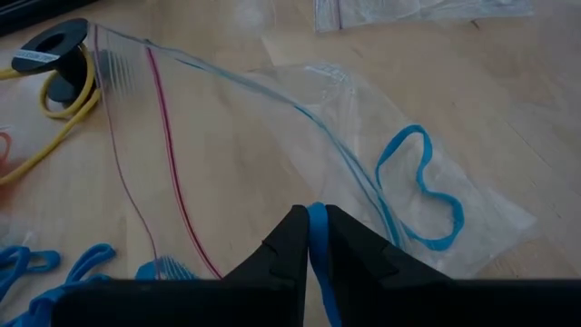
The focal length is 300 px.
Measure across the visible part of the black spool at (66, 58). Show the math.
Physical size ≈ 5.4 cm
Edges: (38, 35), (85, 74)
Size in the image = sqrt((85 - 38)^2 + (74 - 35)^2) = 61 px
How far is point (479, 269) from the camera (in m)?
0.14
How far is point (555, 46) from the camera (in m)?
0.19
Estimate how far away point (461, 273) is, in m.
0.14
